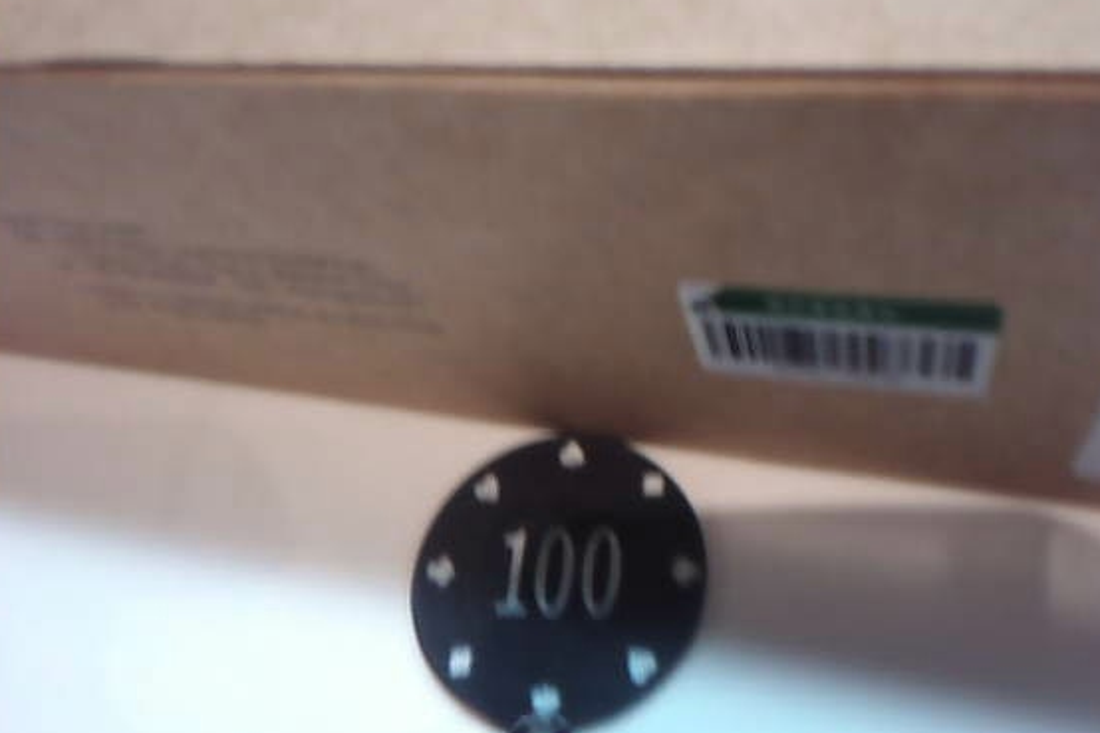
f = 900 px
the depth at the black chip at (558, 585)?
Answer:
Approximately 11.6 centimetres.
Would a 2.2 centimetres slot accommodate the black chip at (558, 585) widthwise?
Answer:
No
